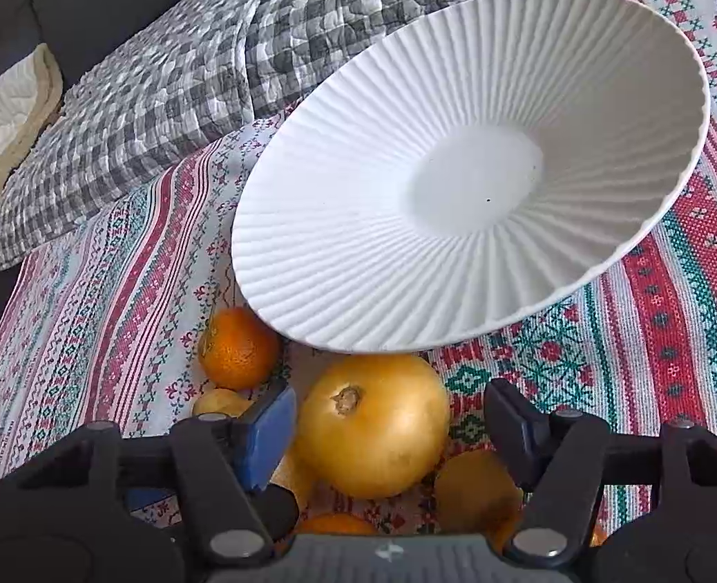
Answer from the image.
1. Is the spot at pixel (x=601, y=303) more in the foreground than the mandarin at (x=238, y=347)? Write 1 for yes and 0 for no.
1
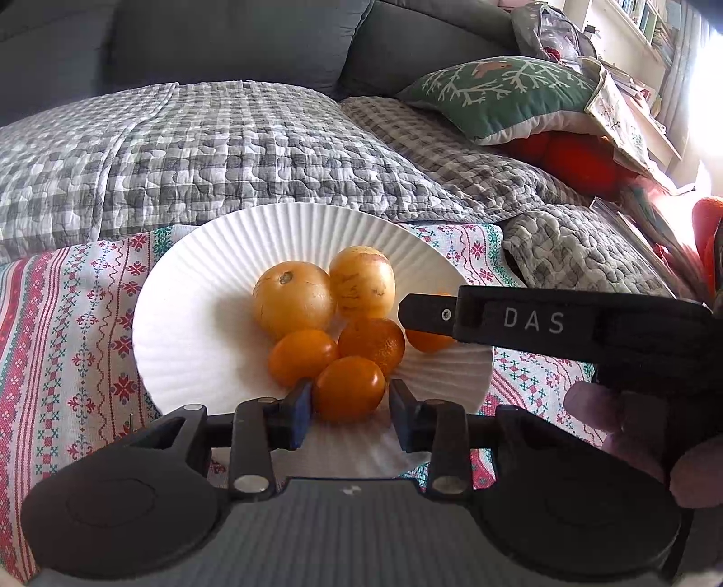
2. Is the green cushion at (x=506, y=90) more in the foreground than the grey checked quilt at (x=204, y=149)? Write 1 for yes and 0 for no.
0
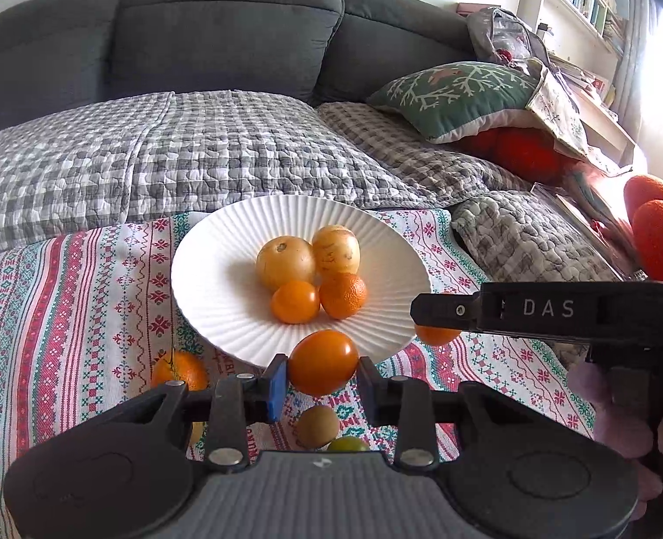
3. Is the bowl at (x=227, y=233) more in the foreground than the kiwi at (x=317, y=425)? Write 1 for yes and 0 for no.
0
